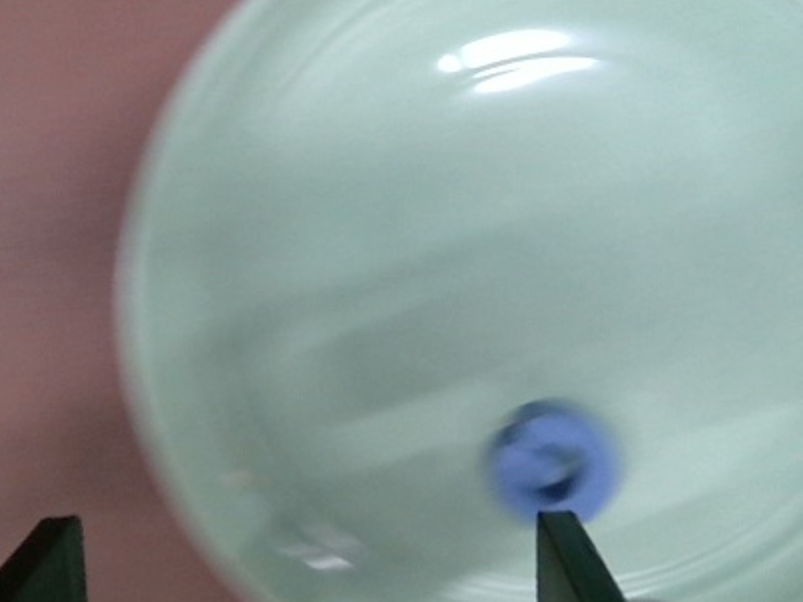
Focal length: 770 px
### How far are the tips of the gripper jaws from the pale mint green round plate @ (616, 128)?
I'd put it at 0.112 metres.

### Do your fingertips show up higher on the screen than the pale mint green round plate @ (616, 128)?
No.

